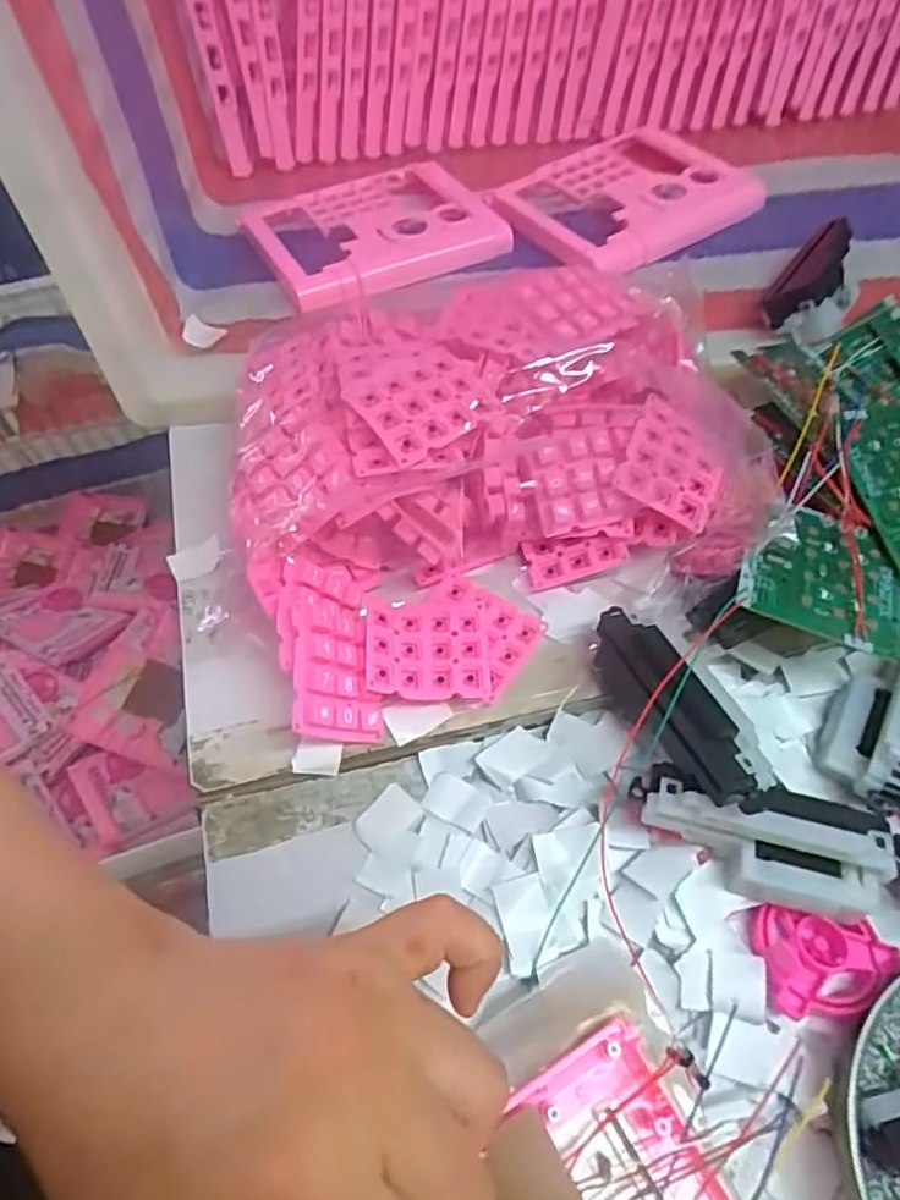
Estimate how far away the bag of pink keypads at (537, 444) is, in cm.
36.7
